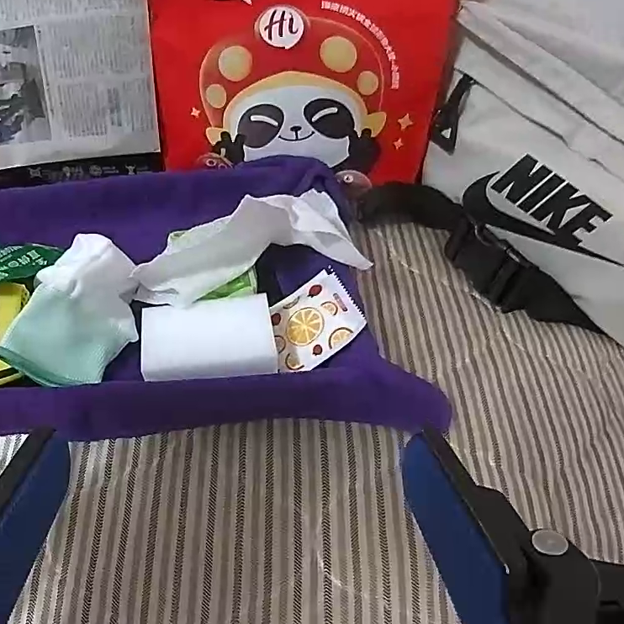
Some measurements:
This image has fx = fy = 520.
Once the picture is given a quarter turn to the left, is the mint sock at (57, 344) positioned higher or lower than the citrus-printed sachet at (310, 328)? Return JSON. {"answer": "lower"}
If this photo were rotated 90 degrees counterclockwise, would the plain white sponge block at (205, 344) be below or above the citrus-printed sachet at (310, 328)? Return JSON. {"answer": "below"}
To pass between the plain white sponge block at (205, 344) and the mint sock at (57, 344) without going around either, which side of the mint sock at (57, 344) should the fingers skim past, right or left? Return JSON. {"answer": "right"}
